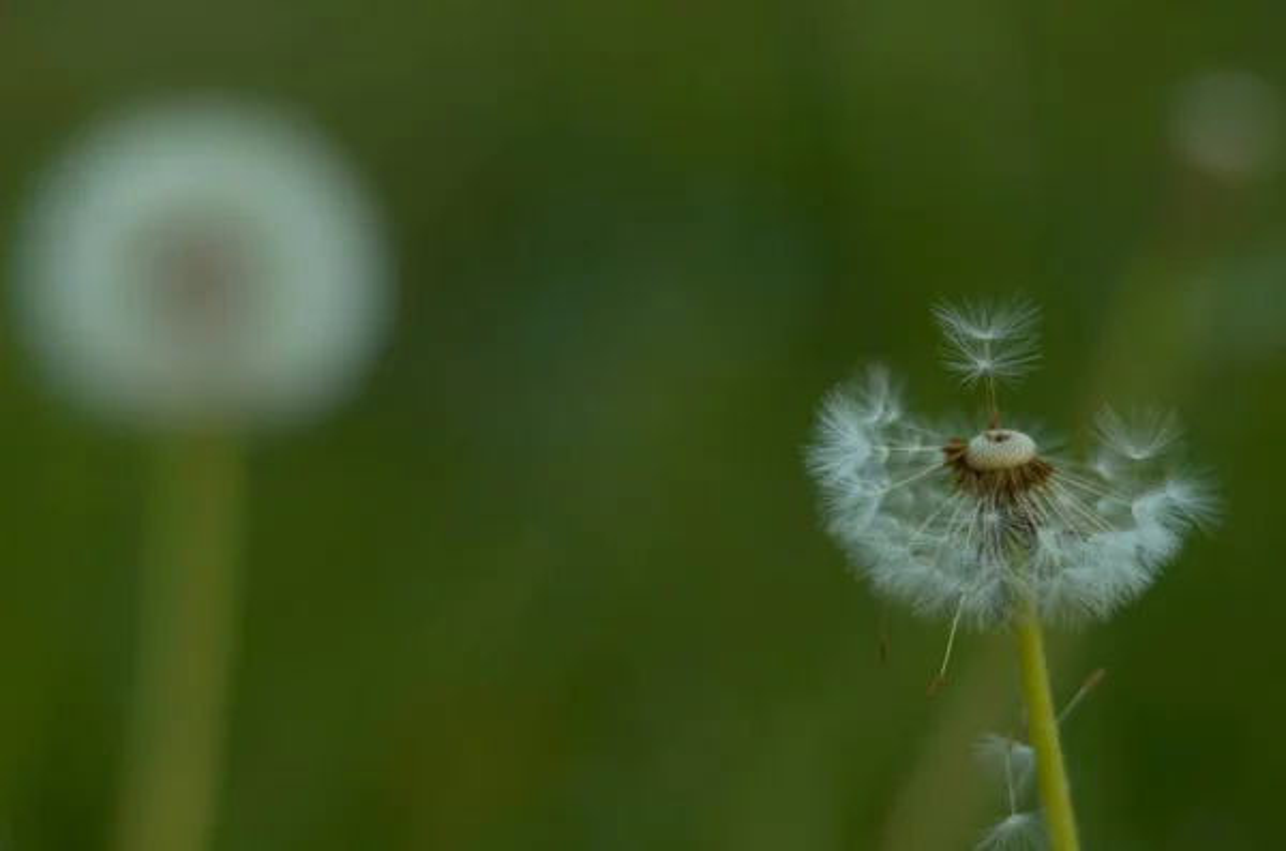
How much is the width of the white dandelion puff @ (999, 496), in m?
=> 0.042m, roughly.
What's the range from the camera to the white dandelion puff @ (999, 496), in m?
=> Depth: 0.348m.
